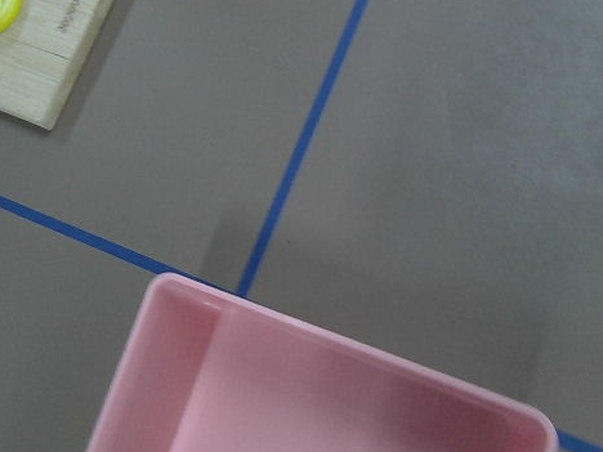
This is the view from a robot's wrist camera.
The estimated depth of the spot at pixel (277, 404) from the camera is 17 in.
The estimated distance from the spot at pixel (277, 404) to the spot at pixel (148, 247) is 7 in.
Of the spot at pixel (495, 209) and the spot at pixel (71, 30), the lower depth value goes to the spot at pixel (495, 209).
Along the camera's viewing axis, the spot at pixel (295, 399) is 17 in out.
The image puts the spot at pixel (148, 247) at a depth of 19 in.
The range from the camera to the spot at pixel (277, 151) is 19 in.
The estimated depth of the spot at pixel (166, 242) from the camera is 19 in.
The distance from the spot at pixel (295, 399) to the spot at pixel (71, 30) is 15 in.
